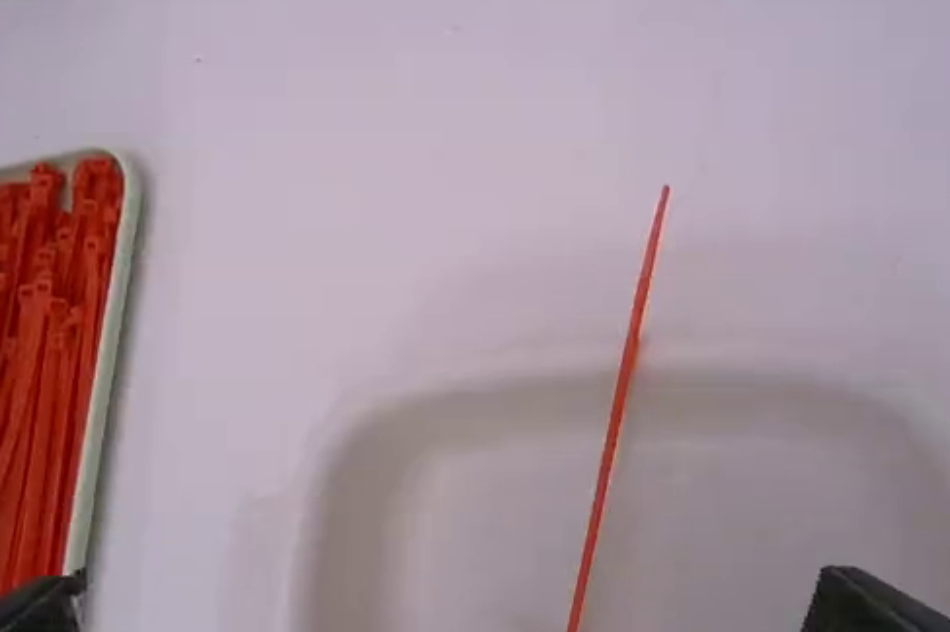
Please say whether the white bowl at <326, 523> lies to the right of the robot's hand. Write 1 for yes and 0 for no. 0
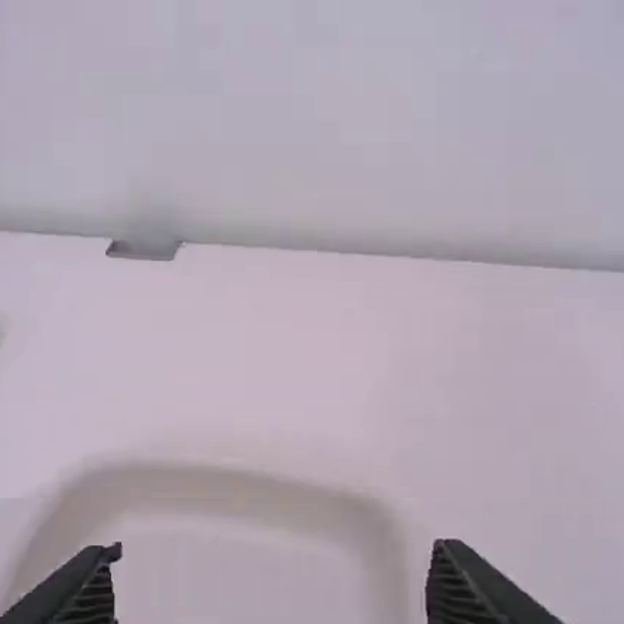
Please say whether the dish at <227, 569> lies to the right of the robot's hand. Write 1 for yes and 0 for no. 0
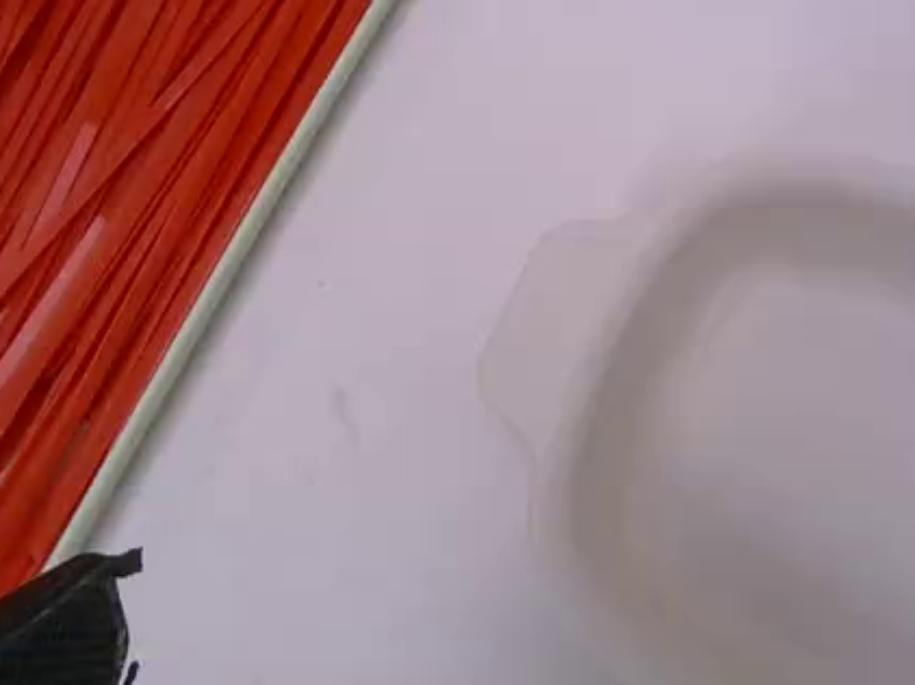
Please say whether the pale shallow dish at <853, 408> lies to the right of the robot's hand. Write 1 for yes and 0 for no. 1
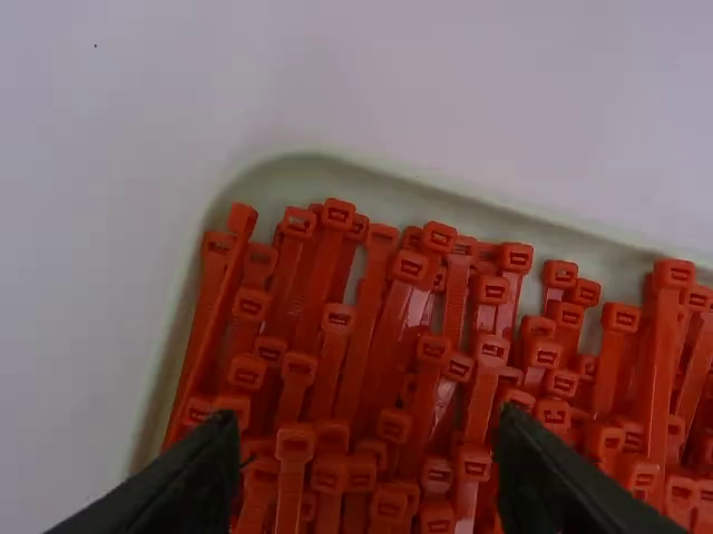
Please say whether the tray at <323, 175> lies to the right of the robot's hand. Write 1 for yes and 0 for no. 0
